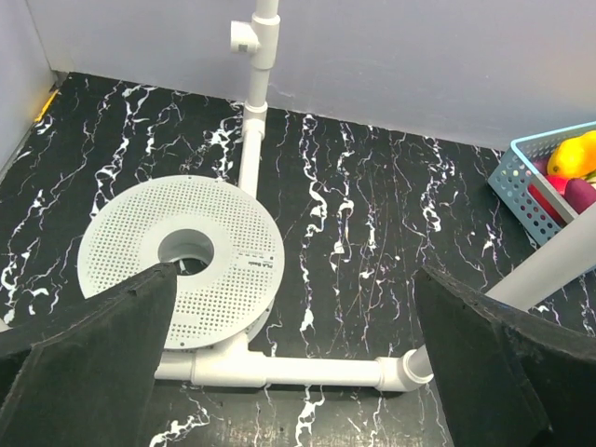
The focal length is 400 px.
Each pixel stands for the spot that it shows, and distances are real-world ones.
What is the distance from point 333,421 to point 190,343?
0.545 ft

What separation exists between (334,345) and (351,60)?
16.00 inches

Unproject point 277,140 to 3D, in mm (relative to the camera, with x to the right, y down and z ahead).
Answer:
(-31, -126, 613)

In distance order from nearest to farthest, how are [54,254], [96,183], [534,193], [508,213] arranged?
[54,254], [96,183], [534,193], [508,213]

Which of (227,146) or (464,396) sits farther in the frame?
(227,146)

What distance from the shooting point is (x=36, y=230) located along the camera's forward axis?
1.487 ft

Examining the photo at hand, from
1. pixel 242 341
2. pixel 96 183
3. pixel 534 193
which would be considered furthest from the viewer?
pixel 534 193

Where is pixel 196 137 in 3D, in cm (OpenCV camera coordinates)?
(-14.7, -12.5, 58.5)

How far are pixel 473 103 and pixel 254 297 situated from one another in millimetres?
492

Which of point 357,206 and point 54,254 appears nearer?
point 54,254

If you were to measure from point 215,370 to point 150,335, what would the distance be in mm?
272

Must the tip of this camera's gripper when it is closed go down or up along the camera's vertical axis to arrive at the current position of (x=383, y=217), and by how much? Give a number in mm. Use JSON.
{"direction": "up", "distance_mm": 28}

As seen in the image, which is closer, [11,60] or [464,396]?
[464,396]

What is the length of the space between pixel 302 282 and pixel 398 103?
1.147 feet

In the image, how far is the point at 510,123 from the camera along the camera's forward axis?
67.2cm

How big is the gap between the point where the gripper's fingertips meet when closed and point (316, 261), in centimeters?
35.5

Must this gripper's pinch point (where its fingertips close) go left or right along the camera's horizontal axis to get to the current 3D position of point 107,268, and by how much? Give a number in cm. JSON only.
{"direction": "left", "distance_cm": 17.6}

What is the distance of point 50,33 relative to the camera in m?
0.57

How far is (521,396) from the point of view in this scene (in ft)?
0.26

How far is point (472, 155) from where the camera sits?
2.243ft

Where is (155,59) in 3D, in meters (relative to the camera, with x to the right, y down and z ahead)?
(-0.211, -0.243, 0.597)

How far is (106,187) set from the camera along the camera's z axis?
0.51 meters

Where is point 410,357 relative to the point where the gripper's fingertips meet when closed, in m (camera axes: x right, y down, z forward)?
(0.112, 0.112, 0.243)

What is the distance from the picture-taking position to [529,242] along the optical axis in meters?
0.59

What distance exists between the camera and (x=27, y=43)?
0.54 metres

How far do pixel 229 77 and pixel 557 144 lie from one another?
1.742 ft

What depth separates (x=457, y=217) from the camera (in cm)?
59.2
